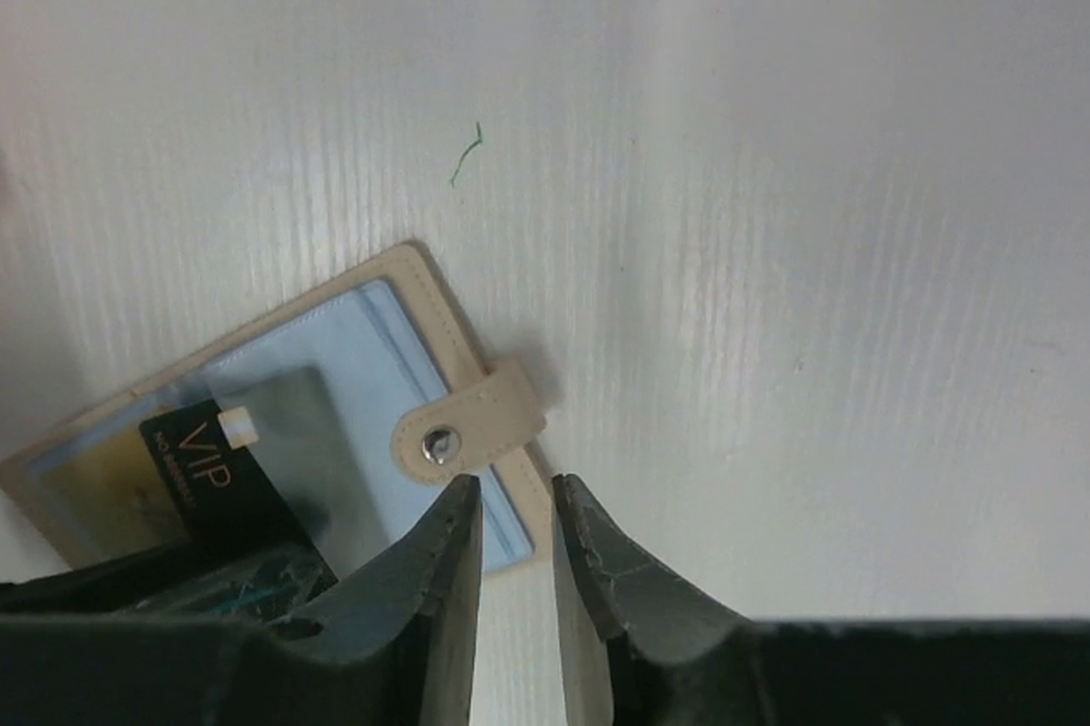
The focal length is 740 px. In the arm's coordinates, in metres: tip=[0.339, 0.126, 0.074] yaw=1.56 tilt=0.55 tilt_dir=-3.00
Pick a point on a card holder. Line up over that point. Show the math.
Card holder: at (437, 418)
Where the gripper would land: (536, 387)
Error right in the image ≈ -0.023 m
Error up in the image ≈ -0.001 m
Image right, in the arm's axes = (cos(yaw), sin(yaw)) = (cos(1.56), sin(1.56)) = (0.011, 1.000)
Image up, in the arm's axes = (-sin(yaw), cos(yaw)) = (-1.000, 0.011)
Move = error right × image right + error up × image up = -0.023 × (0.011, 1.000) + (-0.001) × (-1.000, 0.011) = (0.001, -0.023) m
New position = tip + move = (0.339, 0.126) + (0.001, -0.023) = (0.340, 0.103) m
Distance to move = √(0.001² + (-0.023)²) = 0.023 m
Lined up already (within 0.02 m)? 0.023 ≥ 0.02, so no
